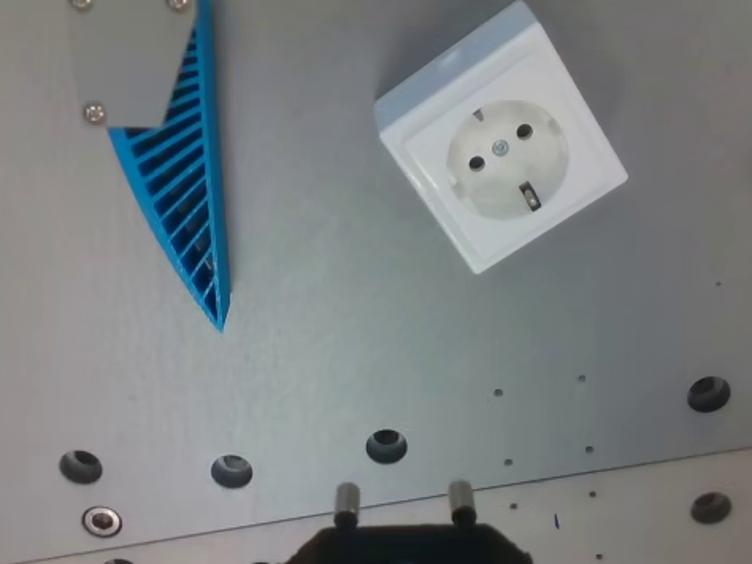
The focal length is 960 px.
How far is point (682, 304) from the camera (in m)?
0.394
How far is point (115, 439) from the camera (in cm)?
41.7
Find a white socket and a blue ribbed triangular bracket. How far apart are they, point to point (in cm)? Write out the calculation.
White socket: at (489, 131), depth ≈ 32.3 cm
Blue ribbed triangular bracket: at (172, 159), depth ≈ 33.0 cm
Difference in the image plane ≈ 10.8 cm
Depth difference = 33.0 − 32.3 = 0.7 cm
Distance = √(difference in the image plane² + depth difference²) = √(10.8² + 0.7²) = 10.8 cm
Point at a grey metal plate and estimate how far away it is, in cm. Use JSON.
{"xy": [736, 91], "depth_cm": 35.6}
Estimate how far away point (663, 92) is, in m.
0.355
